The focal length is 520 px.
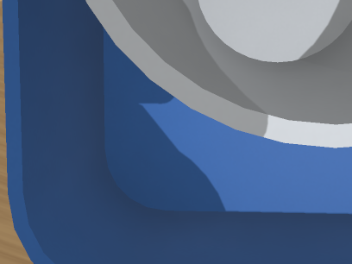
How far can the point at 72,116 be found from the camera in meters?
0.12

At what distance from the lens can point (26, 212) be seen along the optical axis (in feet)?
0.31

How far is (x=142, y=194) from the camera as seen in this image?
157mm

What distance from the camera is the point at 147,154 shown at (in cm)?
15.6

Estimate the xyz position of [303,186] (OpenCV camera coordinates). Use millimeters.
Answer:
(37, 16, 152)

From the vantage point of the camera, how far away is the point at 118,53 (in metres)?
0.15

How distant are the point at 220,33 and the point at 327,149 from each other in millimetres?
45

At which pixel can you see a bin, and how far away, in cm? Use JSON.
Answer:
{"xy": [199, 183], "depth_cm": 15.5}

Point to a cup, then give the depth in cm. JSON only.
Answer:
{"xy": [289, 9], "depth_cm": 14.4}

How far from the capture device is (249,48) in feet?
0.48

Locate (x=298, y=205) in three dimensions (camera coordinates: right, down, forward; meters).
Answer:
(0.036, 0.021, 0.153)

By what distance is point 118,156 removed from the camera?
0.16 meters

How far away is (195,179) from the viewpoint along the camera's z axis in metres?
0.15
